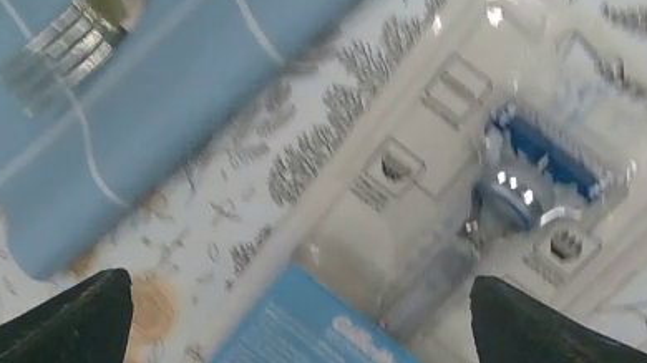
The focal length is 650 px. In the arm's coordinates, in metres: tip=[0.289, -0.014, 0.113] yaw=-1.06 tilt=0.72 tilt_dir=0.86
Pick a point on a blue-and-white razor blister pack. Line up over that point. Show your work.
Blue-and-white razor blister pack: at (520, 154)
Where the gripper would land: (374, 209)
Error right in the picture ≈ 0.049 m
Error up in the picture ≈ 0.023 m
Picture right, in the arm's axes = (cos(yaw), sin(yaw)) = (cos(-1.06), sin(-1.06)) = (0.489, -0.872)
Picture up, in the arm's axes = (-sin(yaw), cos(yaw)) = (0.872, 0.489)
Move = error right · picture right + error up · picture up = 0.049 · (0.489, -0.872) + 0.023 · (0.872, 0.489) = (0.044, -0.031) m
New position = tip + move = (0.289, -0.014) + (0.044, -0.031) = (0.333, -0.045) m
Length of the move = √(0.044² + (-0.031)²) = 0.054 m
Lined up before moving (within 0.02 m)? 0.054 ≥ 0.02, so no
